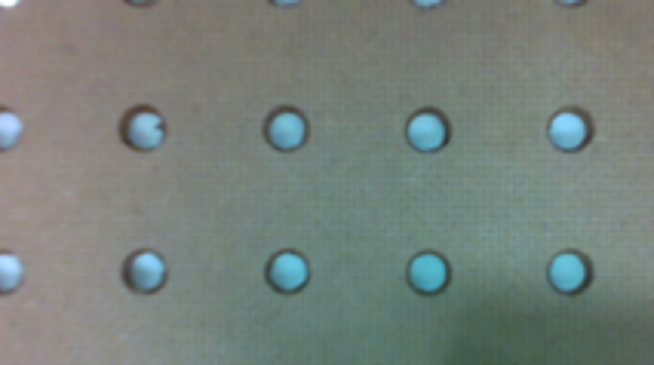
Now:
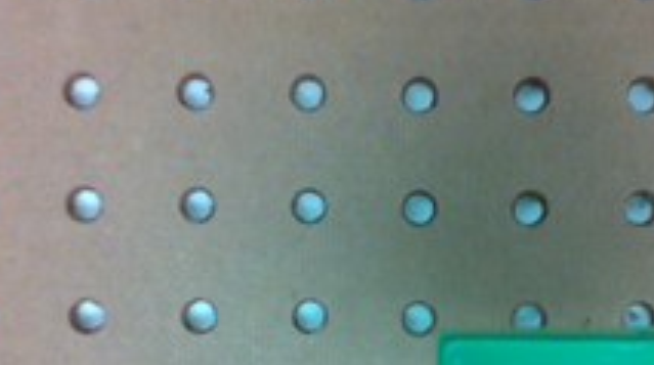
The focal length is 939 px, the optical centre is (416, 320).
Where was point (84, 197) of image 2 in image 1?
[0, 264]
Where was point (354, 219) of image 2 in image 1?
[345, 287]
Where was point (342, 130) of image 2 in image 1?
[329, 175]
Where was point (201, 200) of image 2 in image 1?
[149, 266]
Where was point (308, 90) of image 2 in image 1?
[286, 125]
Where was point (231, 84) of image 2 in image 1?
[189, 118]
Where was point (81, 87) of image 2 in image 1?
out of view
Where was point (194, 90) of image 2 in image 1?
[142, 126]
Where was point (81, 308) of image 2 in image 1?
out of view
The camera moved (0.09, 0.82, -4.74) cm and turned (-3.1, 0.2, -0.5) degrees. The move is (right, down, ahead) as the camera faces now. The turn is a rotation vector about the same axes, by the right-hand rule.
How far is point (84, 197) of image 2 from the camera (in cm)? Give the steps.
In image 1: (0, 264)
Lens distortion: small
Corrected for the turn = (0, 264) rotated by (3.1, -0.2, 0.5) degrees = (-5, 209)
Shift in x = -5 - 84 = -89 px
Pixels from centre = -5 - 416 = -421 px
Depth = (focal length * move right - pixels from centre * move ahead) / shift = (939 * 0.09 - (-421) * (-4.74)) / (-89) = (84.51 - 1995.54) / (-89) = -1911.03 / (-89) = 21.5 cm
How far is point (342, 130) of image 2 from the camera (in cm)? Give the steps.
In image 1: (329, 175)
Lens distortion: small
Corrected for the turn = (329, 175) rotated by (3.1, -0.2, 0.5) degrees = (326, 122)
Shift in x = 326 - 342 = -16 px
Pixels from centre = 326 - 416 = -90 px
Depth = (focal length * move right - pixels from centre * move ahead) / shift = (939 * 0.09 - (-90) * (-4.74)) / (-16) = (84.51 - 426.6) / (-16) = -342.09 / (-16) = 21.4 cm
